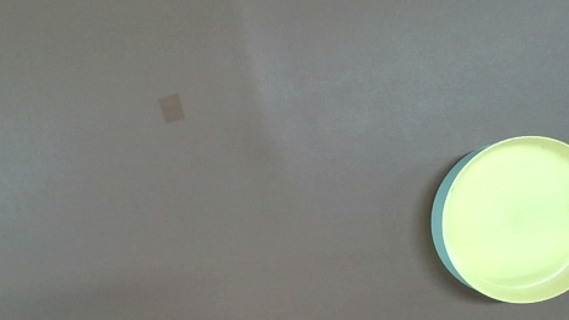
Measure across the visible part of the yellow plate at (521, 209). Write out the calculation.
Physical size: about 18.8 cm
Edge pixels: (492, 144), (552, 296)
Apparent size = sqrt((552 - 492)^2 + (296 - 144)^2) = 163 px
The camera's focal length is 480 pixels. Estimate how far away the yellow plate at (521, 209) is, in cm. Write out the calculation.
Distance = focal length * physical size / apparent size = 480 * 18.8 / 163 = 55.4 cm
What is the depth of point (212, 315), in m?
0.574
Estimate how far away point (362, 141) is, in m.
0.548
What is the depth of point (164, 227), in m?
0.563
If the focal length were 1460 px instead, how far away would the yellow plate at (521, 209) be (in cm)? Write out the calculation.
Distance = focal length * physical size / apparent size = 1460 * 18.8 / 163 = 168.4 cm
